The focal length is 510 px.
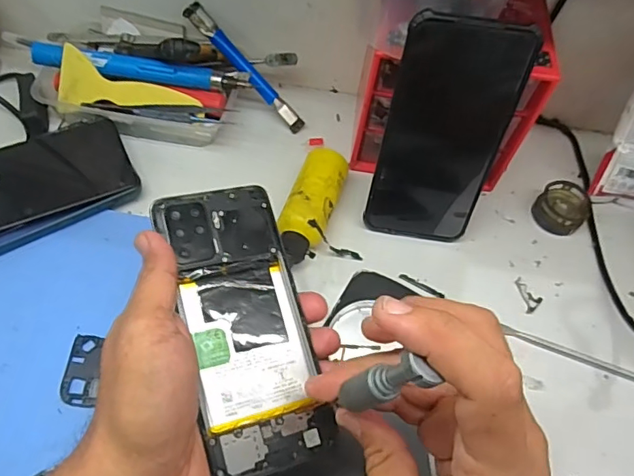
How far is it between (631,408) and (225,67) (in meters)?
0.409

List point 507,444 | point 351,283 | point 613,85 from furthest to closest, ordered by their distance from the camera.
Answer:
point 613,85 → point 351,283 → point 507,444

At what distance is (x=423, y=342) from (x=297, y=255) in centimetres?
19.7

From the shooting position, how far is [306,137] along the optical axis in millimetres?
468

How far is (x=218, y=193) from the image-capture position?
1.013ft

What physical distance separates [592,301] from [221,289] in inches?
11.02

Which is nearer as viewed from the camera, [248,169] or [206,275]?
[206,275]

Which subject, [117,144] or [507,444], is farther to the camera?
[117,144]

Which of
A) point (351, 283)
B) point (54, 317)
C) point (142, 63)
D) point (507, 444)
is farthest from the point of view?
point (142, 63)

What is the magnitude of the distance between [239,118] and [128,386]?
30.1cm

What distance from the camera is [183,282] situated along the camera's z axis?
279 millimetres

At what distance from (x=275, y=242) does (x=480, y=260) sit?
181mm

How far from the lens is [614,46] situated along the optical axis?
45.8 centimetres

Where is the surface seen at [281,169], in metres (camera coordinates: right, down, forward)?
(-0.033, -0.061, 0.457)

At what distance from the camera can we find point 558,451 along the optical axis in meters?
0.335

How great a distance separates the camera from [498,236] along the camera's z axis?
0.423 m

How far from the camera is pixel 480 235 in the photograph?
423mm

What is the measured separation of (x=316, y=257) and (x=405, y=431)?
0.167 m

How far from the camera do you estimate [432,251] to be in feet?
1.338

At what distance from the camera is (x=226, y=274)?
29.0cm

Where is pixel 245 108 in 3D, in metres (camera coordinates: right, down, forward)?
(-0.065, -0.118, 0.464)

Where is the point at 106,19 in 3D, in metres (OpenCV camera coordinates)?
(-0.196, -0.202, 0.463)

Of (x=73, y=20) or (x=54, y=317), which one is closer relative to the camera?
(x=54, y=317)
